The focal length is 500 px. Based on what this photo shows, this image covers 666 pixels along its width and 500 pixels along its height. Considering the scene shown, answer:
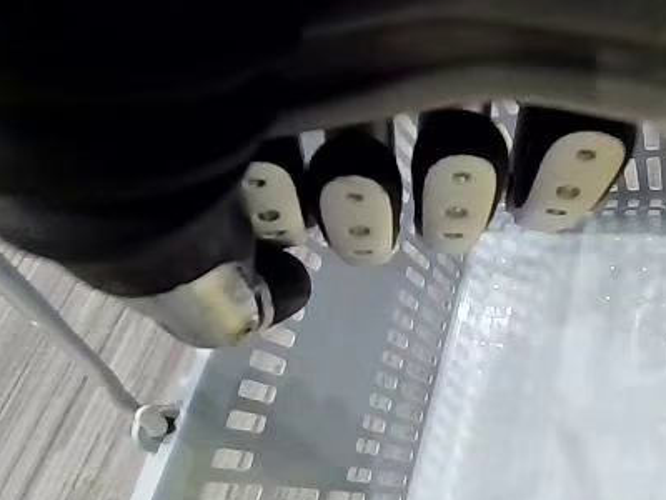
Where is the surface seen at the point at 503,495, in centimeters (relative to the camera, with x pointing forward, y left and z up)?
(29.4, -10.4, -15.0)

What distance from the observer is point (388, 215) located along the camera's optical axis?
0.322 feet

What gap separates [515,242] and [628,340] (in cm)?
11.2

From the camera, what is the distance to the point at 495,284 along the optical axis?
1.233 ft

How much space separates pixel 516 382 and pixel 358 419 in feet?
0.374

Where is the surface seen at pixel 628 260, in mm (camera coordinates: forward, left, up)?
(320, -196, -7)

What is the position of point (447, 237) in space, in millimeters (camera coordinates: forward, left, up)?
(106, -24, 3)

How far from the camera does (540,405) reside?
1.016 ft

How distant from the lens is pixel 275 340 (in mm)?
227

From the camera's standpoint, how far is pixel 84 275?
0.255 ft

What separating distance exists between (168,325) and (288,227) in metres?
0.029

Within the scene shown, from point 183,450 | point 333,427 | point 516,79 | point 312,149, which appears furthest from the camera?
point 333,427

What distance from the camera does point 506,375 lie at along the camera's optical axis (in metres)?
0.327

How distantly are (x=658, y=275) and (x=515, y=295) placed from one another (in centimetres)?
9.5

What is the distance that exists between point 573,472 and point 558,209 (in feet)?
0.831

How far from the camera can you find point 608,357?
0.301 metres

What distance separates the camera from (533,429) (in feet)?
1.000

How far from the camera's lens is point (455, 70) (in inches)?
2.51

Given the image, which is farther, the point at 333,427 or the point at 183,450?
the point at 333,427

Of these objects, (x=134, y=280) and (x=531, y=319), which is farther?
(x=531, y=319)

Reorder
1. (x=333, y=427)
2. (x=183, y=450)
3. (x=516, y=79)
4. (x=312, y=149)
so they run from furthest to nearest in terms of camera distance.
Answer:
(x=333, y=427) → (x=183, y=450) → (x=312, y=149) → (x=516, y=79)

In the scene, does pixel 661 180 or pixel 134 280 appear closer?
pixel 134 280

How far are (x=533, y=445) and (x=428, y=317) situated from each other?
0.343 ft
